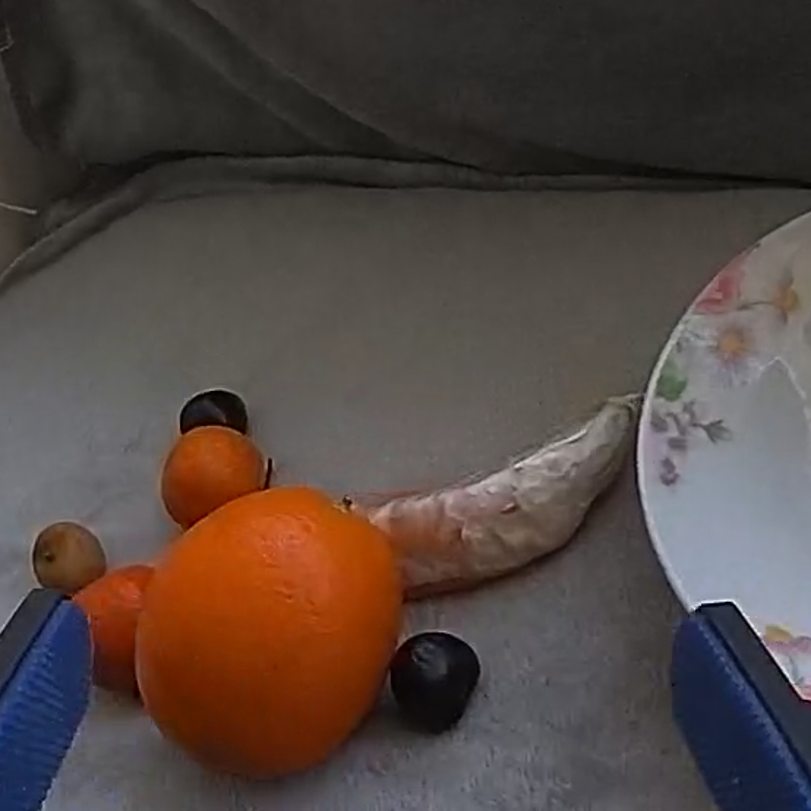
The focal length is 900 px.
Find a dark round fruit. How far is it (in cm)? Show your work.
Pixel: (435, 681)
Endpoints: (393, 658), (469, 703)
Apparent span = sqrt((469 - 393)^2 + (703 - 658)^2) = 88 px
Physical span ≈ 2.2 cm
Depth = focal length * physical span / apparent span = 900 * 2.2 / 88 = 22.5 cm
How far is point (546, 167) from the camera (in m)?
0.37
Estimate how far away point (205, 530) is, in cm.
21.6
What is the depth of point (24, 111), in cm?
45.6
